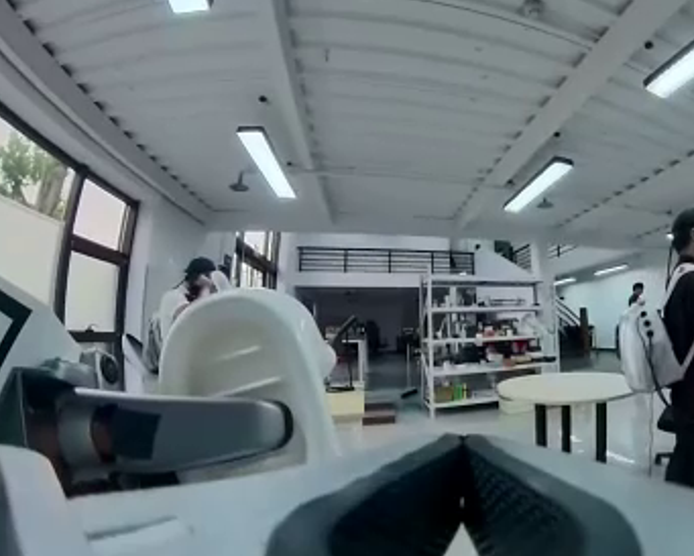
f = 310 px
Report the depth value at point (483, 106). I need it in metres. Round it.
approx. 2.05 m
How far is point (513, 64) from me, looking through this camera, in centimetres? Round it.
approx. 157 cm
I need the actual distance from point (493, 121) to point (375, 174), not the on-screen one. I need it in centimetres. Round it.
approx. 142 cm
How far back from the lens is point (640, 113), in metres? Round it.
approx. 1.53 m
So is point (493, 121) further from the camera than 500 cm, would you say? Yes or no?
no
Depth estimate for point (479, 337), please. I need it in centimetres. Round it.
approx. 375 cm
